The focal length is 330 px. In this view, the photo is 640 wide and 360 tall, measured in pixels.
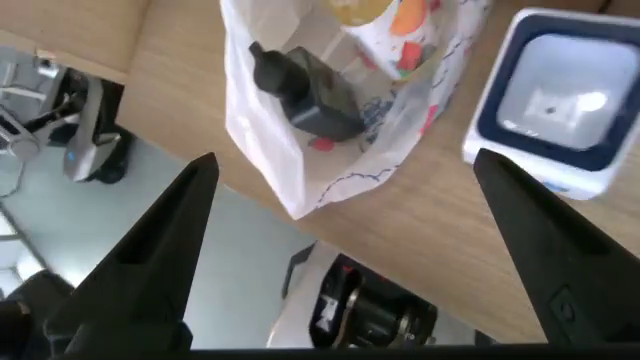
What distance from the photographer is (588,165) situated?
0.210 meters

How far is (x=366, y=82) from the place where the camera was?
0.349m

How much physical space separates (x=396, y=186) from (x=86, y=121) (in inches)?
68.11

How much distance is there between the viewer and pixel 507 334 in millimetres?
272

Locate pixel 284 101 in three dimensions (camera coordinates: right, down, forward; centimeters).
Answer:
(-2.8, -6.4, 26.9)

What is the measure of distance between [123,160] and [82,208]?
540 millimetres

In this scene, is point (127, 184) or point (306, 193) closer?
point (306, 193)

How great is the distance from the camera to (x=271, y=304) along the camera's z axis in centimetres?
130.3

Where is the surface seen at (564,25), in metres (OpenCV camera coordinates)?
(0.161, -0.101, 0.213)

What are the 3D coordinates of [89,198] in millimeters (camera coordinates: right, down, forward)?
(-1372, 115, 1941)

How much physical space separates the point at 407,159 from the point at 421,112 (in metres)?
0.051

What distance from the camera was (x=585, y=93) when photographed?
0.210m

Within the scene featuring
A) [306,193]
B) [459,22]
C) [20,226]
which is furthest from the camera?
[20,226]

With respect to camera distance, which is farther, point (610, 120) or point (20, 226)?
point (20, 226)

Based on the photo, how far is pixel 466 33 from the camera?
0.253m

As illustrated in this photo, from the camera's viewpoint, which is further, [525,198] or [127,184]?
[127,184]

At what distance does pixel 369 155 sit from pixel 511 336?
19.6 cm

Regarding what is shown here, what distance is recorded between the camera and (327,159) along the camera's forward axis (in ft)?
1.163

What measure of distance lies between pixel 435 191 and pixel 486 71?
0.386 ft

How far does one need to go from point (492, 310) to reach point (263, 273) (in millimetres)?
1157

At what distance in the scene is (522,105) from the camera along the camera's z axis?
22.8 centimetres

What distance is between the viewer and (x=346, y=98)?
319 millimetres

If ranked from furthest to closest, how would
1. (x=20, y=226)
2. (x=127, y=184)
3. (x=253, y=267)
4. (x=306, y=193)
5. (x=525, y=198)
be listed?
(x=20, y=226), (x=127, y=184), (x=253, y=267), (x=306, y=193), (x=525, y=198)
